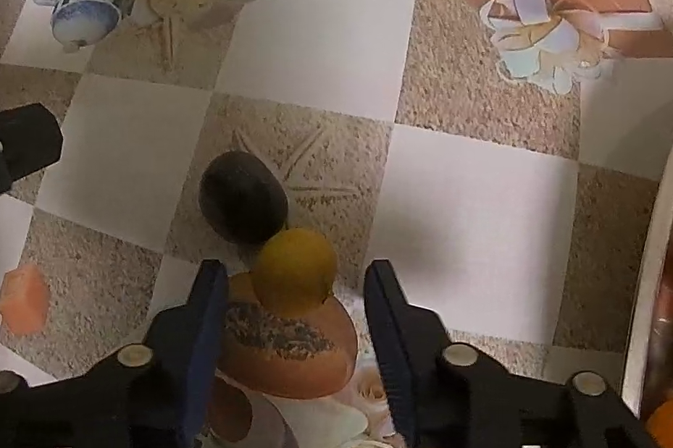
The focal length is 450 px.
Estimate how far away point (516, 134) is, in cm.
13.6
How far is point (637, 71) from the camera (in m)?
0.132
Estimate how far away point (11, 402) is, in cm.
6.0
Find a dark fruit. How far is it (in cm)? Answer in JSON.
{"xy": [241, 195], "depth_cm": 12.5}
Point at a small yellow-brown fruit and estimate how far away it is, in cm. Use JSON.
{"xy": [294, 270], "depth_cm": 11.7}
